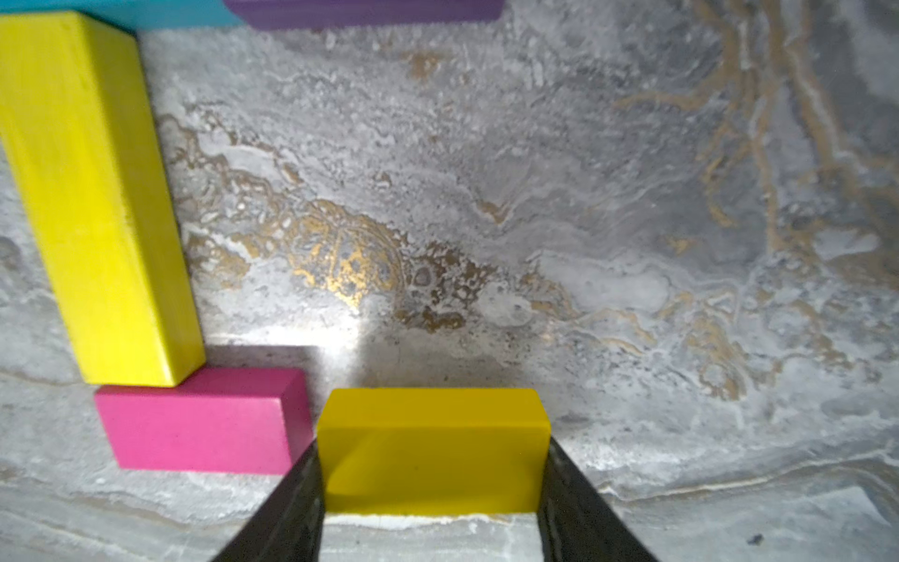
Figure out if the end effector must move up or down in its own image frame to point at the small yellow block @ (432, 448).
Up.
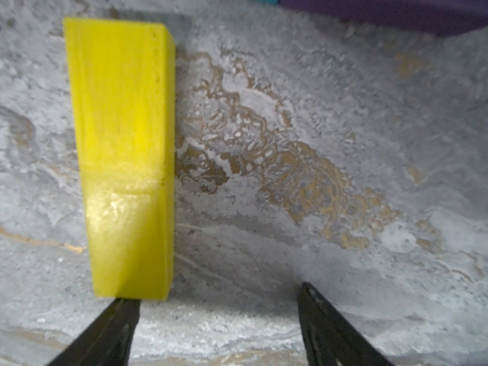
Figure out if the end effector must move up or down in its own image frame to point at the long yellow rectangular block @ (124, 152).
Up.
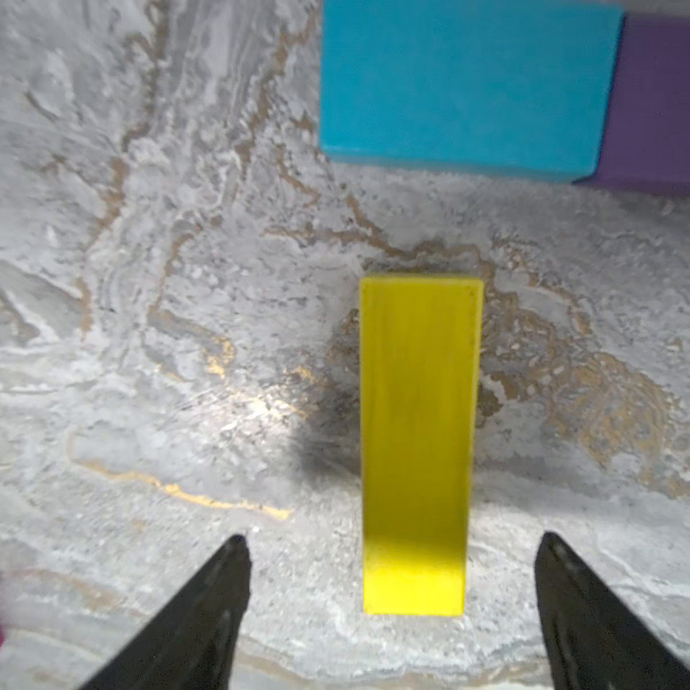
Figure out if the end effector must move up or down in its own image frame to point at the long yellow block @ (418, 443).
Up.
